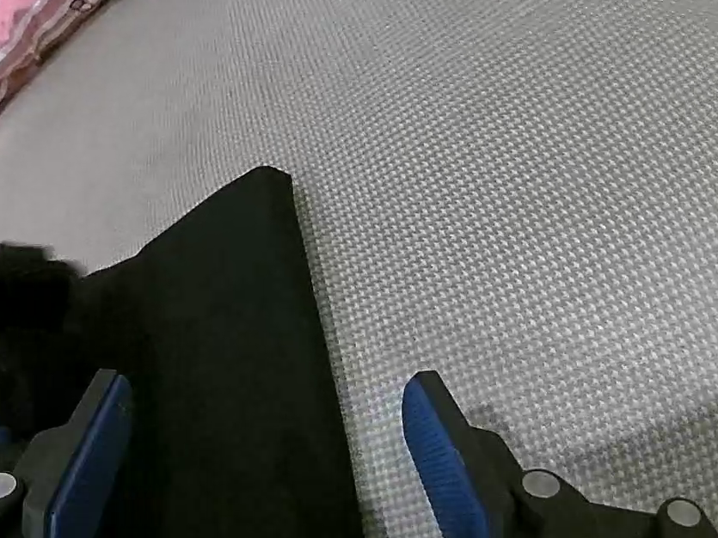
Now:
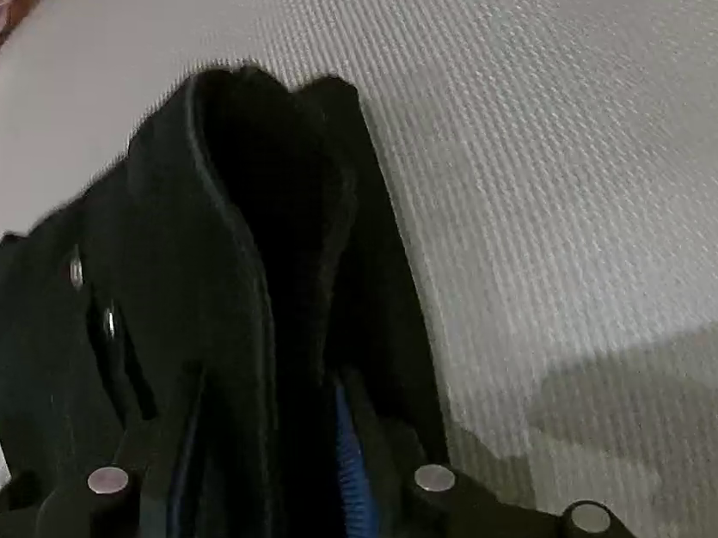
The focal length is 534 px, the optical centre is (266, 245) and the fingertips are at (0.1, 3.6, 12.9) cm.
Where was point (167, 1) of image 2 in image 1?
[147, 88]
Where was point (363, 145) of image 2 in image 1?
[292, 222]
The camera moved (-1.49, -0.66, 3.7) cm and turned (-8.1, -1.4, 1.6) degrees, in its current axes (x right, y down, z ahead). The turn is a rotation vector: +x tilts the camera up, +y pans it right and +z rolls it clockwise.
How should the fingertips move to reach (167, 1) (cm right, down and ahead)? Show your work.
Match in image 1: (147, 88)
Lens distortion: too large to triangulate
Depth by eye ≈ 26.9 cm
Right of the camera ≈ -5.5 cm
Down from the camera ≈ -13.5 cm
Offset = (right, down, depth) − fingertips = (-5.5, -13.5, 26.9) − (0.1, 3.6, 12.9) = (-5.6, -17.1, 14.0) cm
Is that point where the fingertips would close? no
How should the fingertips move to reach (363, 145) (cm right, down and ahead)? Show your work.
Match in image 1: (292, 222)
Lens distortion: small
With the camera's turn undone = (292, 222) rotated by (8.1, 1.4, -1.6) degrees = (304, 144)
Shift in x = 304 − 363 = -59 px
Pixels from centre = 304 − 266 = 38 px
Depth = (focal length × move right − pixels from centre × move ahead) ÷ shift = (534 × (-1.49) − 38 × 3.7) ÷ (-59) = (-795.66 − 140.6) ÷ (-59) = -936.26 ÷ (-59) = 15.9 cm
Right of the camera = (x − centre x) × depth ÷ focal length = (363 − 266) × 15.9 ÷ 534 = 2.9 cm
Down from the camera = (y − centre y) × depth ÷ focal length = (145 − 245) × 15.9 ÷ 534 = -3.0 cm
Offset = (right, down, depth) − fingertips = (2.9, -3.0, 15.9) − (0.1, 3.6, 12.9) = (2.8, -6.6, 3.0) cm
Is that point where the fingertips would close? no
